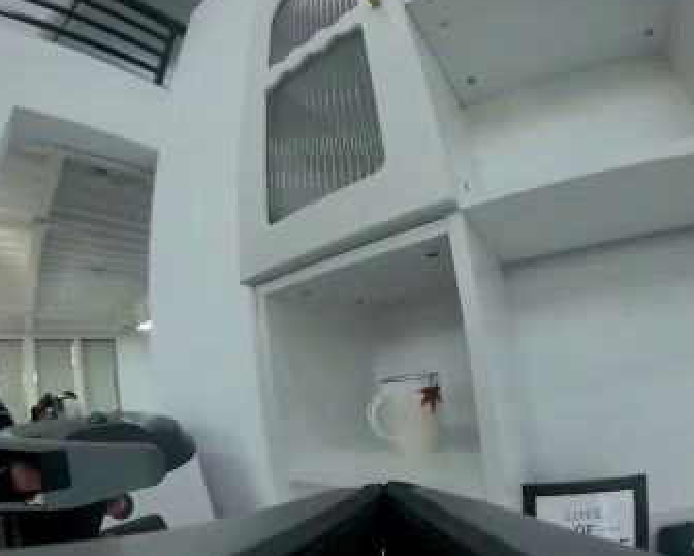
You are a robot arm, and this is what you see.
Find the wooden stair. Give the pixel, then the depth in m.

not visible

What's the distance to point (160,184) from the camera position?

1.465 m

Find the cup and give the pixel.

(407,414)

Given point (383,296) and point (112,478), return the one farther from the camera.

point (383,296)

